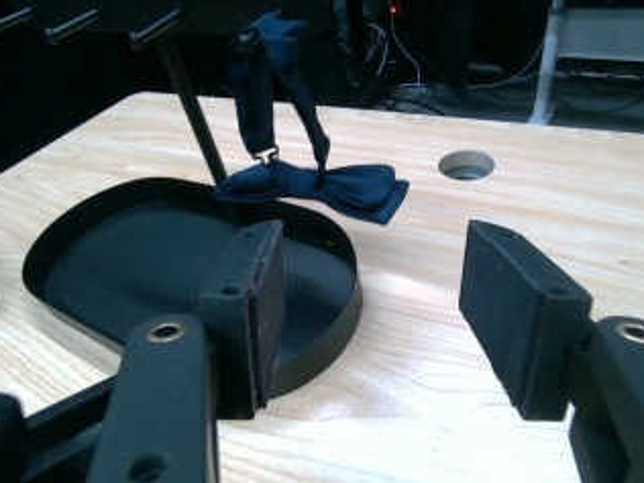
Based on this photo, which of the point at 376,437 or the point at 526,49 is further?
the point at 526,49

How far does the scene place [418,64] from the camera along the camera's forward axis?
190.3 cm

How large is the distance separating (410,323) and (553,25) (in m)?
1.441

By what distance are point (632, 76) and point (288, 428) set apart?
2050 millimetres

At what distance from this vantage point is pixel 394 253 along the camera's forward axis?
33.5cm

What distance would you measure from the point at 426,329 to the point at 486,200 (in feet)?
0.454

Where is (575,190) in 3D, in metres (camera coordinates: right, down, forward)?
(0.205, -0.041, 0.349)

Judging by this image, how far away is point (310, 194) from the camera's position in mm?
267

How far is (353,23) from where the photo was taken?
5.633 feet

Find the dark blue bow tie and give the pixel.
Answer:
(314,190)

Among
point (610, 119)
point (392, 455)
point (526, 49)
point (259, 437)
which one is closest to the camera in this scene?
point (392, 455)

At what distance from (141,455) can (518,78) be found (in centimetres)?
207.0

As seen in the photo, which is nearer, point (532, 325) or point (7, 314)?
point (532, 325)

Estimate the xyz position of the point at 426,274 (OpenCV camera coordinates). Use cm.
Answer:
(7.5, 2.3, 31.4)

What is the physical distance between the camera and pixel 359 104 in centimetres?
173.1

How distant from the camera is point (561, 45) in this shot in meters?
1.397

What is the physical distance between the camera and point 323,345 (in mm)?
257

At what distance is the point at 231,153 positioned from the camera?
0.502 metres
